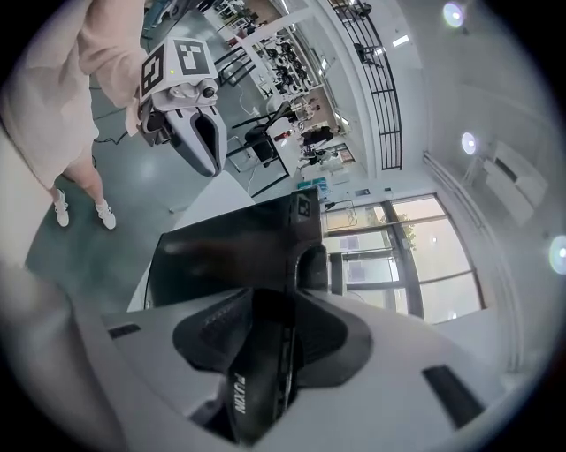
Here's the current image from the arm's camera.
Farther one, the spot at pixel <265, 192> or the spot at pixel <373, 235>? The spot at pixel <373, 235>, I'd say.
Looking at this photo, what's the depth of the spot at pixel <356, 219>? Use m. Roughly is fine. Maybe 3.8m.
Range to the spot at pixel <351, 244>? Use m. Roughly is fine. Close to 3.4m.
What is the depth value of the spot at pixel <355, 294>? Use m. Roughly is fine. It's 2.6m away.
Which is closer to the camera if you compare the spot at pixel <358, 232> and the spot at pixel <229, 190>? The spot at pixel <229, 190>, by the look of it.
